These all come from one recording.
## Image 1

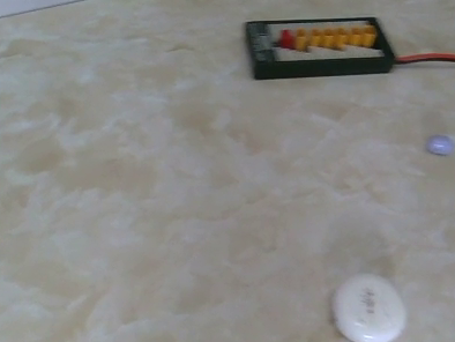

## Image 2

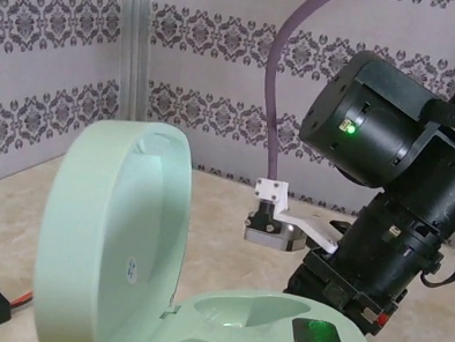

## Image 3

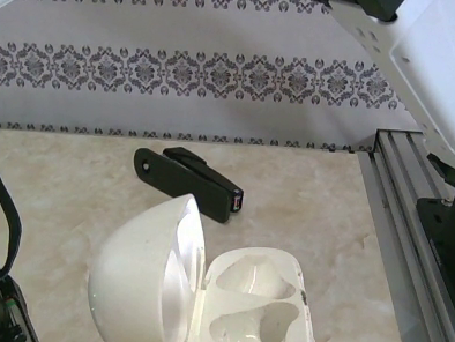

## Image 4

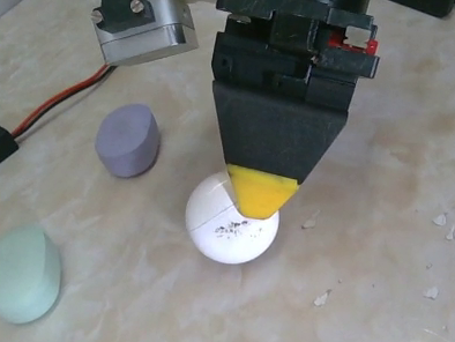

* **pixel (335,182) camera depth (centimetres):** 28.3
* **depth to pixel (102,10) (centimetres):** 21.3
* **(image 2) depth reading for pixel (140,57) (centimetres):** 83.6
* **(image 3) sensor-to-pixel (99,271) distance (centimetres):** 7.3
